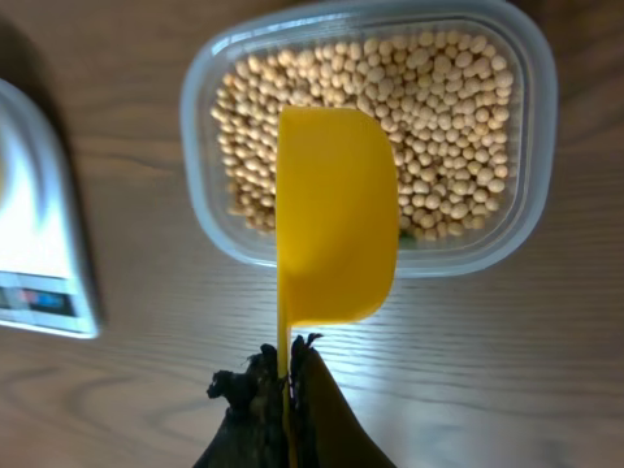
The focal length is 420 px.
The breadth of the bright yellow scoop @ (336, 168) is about 0.03 m.
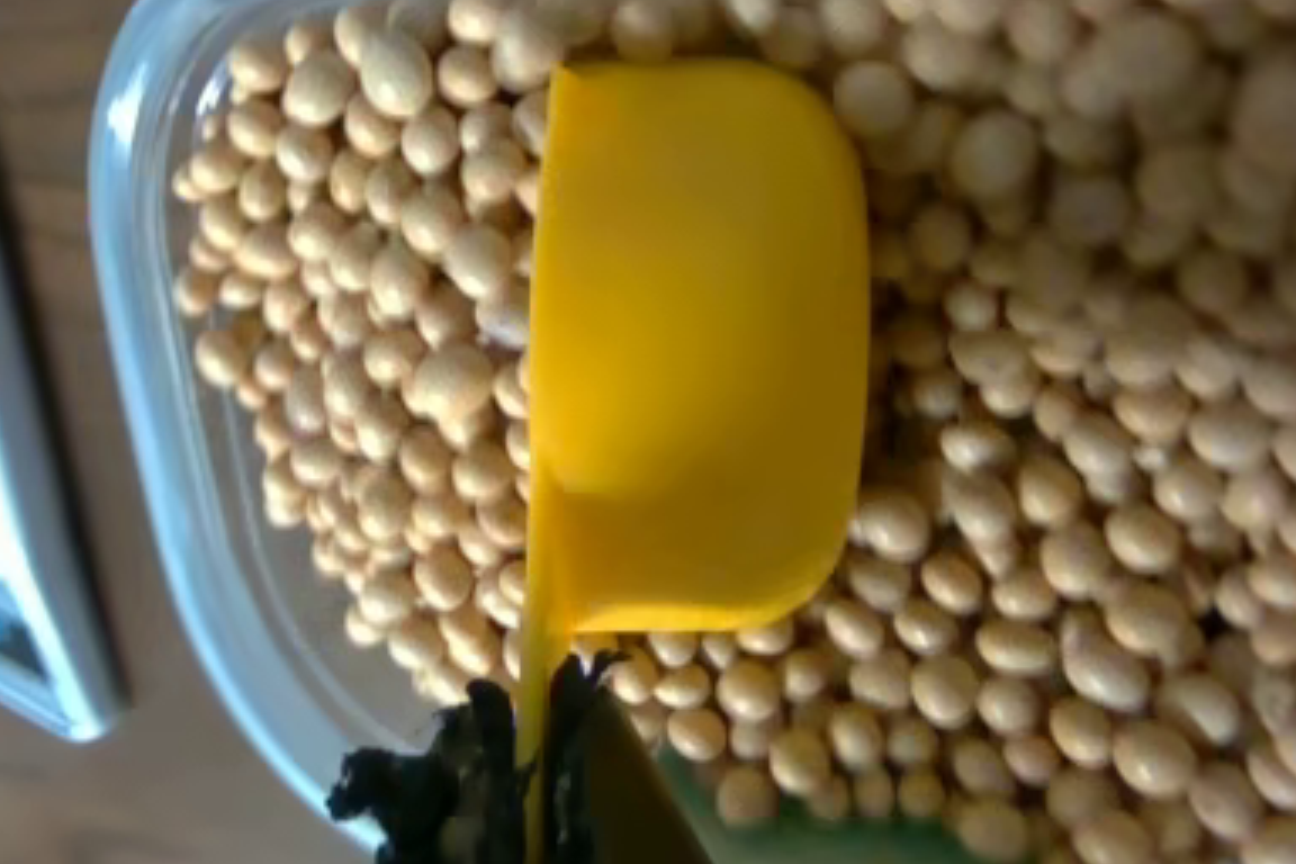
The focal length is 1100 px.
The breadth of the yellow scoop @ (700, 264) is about 0.03 m.
